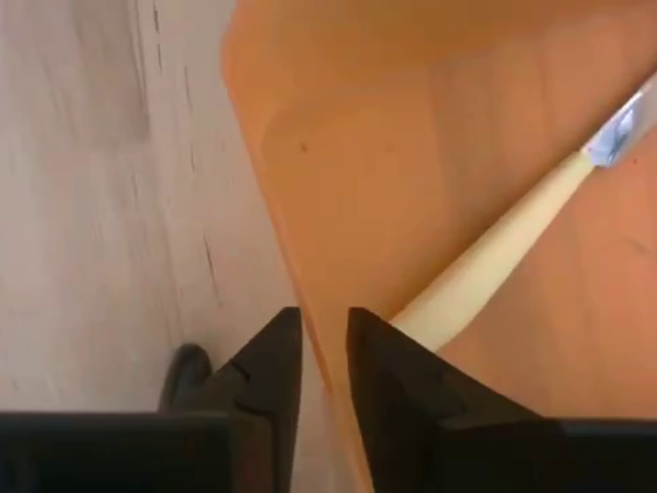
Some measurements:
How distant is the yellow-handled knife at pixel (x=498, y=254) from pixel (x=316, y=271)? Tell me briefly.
Approximately 2.7 inches.
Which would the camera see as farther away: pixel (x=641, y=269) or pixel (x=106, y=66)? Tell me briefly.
That would be pixel (x=641, y=269).
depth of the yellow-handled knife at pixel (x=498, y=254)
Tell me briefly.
6.9 inches, roughly.
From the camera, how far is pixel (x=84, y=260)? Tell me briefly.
Around 6.1 inches.
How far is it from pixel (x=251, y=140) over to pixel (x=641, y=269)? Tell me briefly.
About 6.7 inches.
